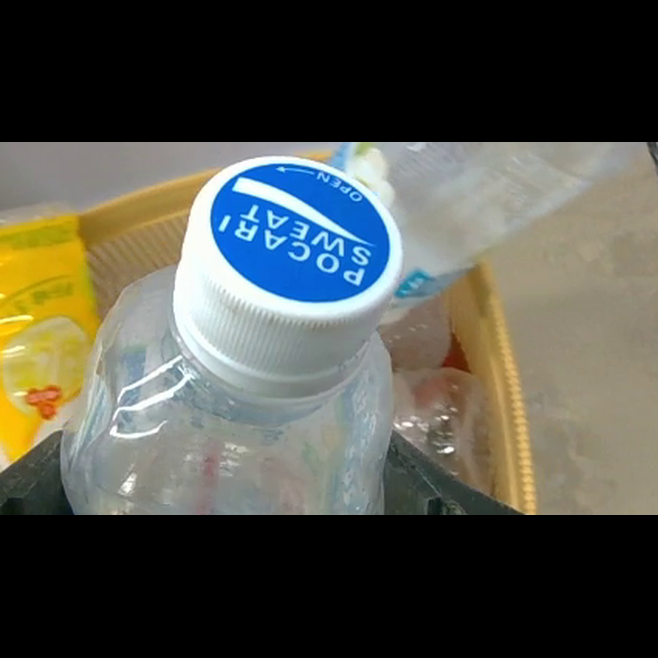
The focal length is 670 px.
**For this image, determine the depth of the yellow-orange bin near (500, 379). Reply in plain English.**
Around 257 mm.

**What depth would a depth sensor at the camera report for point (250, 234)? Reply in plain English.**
The depth is 90 mm.

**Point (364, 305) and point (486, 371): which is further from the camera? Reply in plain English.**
Point (486, 371) is further away.

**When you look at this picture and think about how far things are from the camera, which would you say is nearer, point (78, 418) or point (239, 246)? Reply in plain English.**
Point (239, 246) is in front.

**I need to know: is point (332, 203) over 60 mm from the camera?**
yes

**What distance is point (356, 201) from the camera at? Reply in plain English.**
The camera is 100 mm from point (356, 201).

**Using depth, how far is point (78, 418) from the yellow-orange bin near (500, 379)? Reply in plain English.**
Somewhere around 177 mm.

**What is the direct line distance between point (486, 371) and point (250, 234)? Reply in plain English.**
The distance is about 207 mm.

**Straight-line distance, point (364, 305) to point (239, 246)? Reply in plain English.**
18 mm

